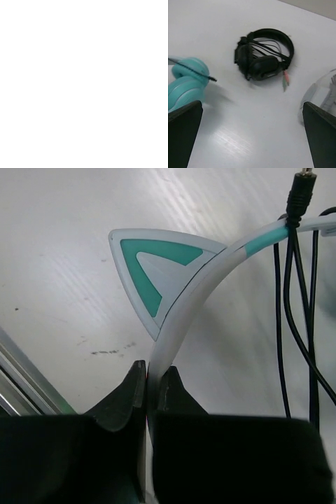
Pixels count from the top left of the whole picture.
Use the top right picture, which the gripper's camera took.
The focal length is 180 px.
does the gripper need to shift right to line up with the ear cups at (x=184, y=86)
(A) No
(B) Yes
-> A
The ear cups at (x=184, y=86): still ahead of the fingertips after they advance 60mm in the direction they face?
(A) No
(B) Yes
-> B
